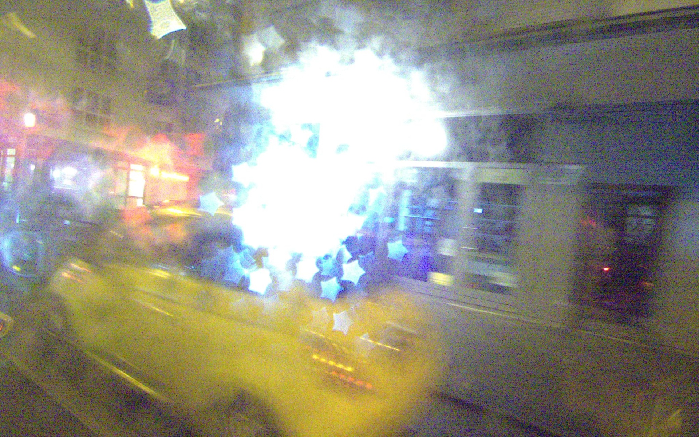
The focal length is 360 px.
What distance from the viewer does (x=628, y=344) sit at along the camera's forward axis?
5173mm

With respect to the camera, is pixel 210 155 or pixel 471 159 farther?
pixel 210 155

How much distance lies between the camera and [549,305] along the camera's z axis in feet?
18.8

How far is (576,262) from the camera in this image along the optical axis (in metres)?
5.63

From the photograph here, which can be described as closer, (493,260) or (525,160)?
(525,160)

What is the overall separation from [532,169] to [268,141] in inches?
239

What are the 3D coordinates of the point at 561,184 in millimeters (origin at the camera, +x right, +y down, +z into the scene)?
(3381, -684, 5757)

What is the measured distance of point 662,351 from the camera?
4957 mm

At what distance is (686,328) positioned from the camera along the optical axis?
16.2 ft

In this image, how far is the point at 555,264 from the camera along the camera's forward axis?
18.9 feet

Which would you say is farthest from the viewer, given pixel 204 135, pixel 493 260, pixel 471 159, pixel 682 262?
pixel 204 135

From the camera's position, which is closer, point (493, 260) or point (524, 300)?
point (524, 300)

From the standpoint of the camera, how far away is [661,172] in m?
5.11

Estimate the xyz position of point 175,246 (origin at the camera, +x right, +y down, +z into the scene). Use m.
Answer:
(-1.22, 0.12, 2.51)

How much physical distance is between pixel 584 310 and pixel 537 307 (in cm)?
84

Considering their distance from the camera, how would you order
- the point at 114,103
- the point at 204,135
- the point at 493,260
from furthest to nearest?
the point at 204,135
the point at 114,103
the point at 493,260

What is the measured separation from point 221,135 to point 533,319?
87.3 ft

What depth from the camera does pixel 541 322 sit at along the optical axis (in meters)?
5.78

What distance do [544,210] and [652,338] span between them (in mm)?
2267

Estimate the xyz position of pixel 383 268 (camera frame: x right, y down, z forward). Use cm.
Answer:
(24, 29, 270)

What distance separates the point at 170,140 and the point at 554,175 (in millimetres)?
6151

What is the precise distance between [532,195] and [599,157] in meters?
1.06

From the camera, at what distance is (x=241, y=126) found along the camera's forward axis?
931cm
